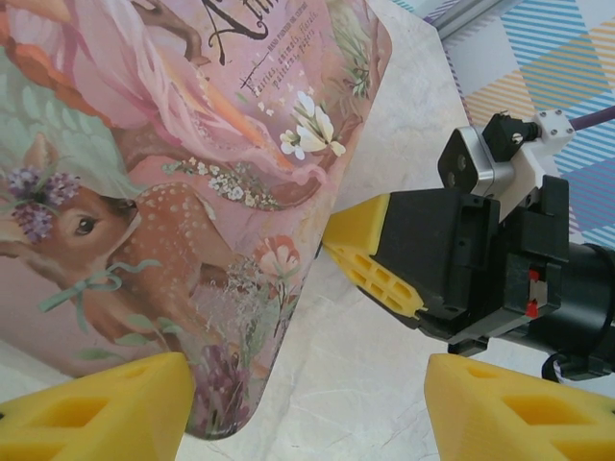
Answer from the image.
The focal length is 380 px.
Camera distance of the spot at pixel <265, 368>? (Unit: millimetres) 114mm.
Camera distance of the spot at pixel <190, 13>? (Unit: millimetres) 133mm.
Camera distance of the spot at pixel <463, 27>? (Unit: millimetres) 600mm.
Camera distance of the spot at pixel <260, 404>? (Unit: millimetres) 205mm.
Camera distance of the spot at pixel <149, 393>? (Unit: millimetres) 73mm.
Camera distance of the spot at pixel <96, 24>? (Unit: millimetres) 107mm.
